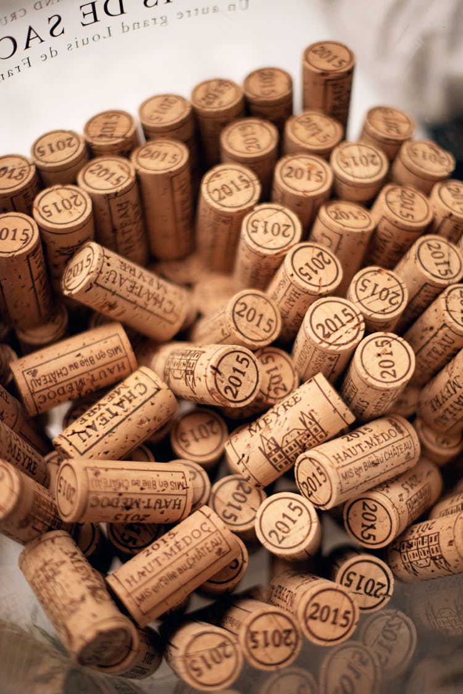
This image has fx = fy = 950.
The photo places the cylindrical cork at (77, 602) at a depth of 31.1 centimetres.
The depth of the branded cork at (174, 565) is 32.6 centimetres.
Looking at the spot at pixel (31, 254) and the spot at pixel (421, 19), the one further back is the spot at pixel (421, 19).
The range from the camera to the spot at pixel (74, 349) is 37.2 centimetres.
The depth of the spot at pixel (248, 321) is 36.6 centimetres.
